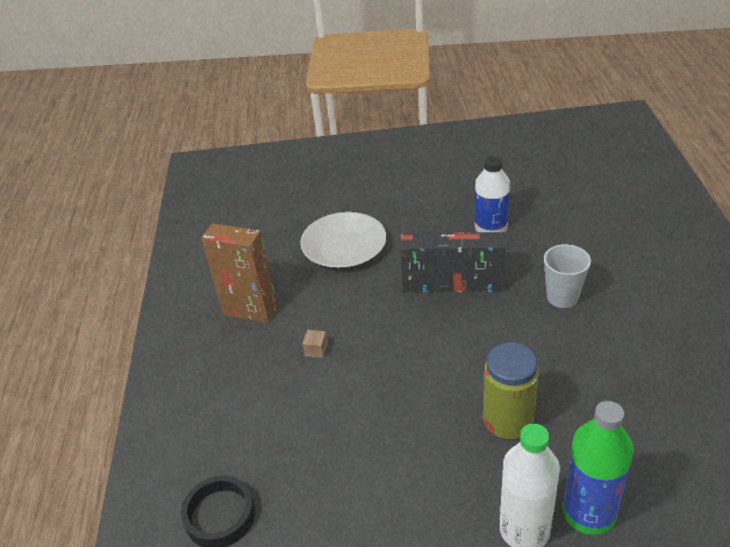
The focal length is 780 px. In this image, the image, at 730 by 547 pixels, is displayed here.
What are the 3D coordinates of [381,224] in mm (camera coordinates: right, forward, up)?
(30, 1412, 88)

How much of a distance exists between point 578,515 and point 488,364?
212mm

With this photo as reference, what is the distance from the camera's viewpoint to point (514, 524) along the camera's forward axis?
36.39 inches

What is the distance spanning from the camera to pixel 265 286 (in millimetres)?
1248

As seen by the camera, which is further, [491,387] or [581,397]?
[581,397]

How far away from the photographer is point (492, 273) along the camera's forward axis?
1.266 meters

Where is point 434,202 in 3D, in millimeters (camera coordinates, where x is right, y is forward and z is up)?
(132, 1487, 135)

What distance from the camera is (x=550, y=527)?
3.100 ft

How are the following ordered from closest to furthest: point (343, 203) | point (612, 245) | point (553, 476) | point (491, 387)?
1. point (553, 476)
2. point (491, 387)
3. point (612, 245)
4. point (343, 203)

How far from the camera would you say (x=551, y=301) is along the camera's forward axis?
49.50 inches

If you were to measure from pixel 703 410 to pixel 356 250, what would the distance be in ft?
2.044

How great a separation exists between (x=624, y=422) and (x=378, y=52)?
6.842 feet

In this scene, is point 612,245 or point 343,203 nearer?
point 612,245

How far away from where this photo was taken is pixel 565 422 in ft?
3.578

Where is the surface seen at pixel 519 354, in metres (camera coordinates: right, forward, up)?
(0.201, 1.019, -0.106)

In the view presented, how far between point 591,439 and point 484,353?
338mm

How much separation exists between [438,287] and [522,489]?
1.582 ft

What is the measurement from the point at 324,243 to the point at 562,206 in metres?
0.445

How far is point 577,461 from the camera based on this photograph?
2.934ft

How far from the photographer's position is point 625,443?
871mm

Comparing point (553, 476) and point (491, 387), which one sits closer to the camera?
point (553, 476)

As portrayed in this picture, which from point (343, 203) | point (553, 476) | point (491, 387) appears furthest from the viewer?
point (343, 203)

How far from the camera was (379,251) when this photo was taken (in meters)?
1.357
